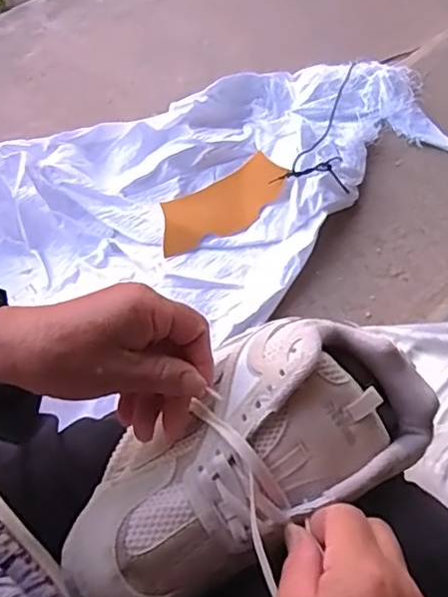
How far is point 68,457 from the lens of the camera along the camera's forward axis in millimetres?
408

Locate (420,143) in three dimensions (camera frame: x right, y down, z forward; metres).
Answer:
(0.360, -0.291, 1.020)

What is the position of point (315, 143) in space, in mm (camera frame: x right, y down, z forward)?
(159, -275, 959)

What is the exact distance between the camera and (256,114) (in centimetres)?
107.4

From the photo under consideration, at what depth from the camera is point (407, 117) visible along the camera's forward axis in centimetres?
101.9

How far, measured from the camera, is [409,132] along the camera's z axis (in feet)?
3.347

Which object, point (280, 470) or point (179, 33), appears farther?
point (179, 33)

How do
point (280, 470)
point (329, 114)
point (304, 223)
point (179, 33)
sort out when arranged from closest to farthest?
1. point (280, 470)
2. point (304, 223)
3. point (329, 114)
4. point (179, 33)

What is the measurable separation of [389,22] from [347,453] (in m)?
1.248

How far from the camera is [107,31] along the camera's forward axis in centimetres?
123.4

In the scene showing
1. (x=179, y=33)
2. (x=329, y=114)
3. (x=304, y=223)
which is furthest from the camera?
(x=179, y=33)

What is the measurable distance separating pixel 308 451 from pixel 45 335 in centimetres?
16.6

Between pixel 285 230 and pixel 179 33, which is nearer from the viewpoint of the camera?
pixel 285 230

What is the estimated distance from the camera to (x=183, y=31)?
4.118 ft

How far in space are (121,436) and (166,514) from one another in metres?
0.075

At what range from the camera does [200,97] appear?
977 mm

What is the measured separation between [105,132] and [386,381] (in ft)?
2.774

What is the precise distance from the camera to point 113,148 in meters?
1.045

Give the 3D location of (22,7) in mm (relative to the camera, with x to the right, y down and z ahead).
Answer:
(-499, -720, 1278)

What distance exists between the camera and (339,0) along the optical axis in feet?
4.365

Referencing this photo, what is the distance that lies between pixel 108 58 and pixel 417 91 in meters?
0.669

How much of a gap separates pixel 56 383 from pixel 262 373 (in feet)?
0.391

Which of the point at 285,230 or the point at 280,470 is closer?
the point at 280,470
